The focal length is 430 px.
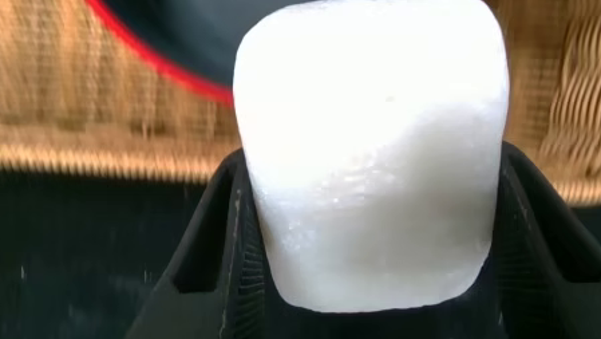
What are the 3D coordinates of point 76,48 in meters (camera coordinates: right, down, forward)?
(-0.109, -0.059, 0.219)

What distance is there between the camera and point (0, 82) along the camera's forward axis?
0.723 feet

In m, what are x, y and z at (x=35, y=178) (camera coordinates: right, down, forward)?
(-0.134, 0.005, 0.229)

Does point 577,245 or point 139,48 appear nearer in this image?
point 577,245

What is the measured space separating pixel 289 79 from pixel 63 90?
179 mm

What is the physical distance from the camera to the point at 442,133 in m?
0.087

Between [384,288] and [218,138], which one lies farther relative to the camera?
[218,138]

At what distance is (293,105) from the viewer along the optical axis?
0.288 feet

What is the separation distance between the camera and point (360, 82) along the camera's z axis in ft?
0.276

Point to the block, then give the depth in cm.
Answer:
(371, 131), 8.8 cm

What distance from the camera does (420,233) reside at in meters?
0.101

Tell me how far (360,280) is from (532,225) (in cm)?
4.6

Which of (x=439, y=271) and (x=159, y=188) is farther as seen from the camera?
(x=159, y=188)

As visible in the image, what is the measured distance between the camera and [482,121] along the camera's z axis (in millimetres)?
86

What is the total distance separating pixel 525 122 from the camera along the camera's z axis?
0.226 metres

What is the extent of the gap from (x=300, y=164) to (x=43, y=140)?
0.480ft

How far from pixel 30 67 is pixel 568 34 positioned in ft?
0.885

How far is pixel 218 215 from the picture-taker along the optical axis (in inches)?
3.73
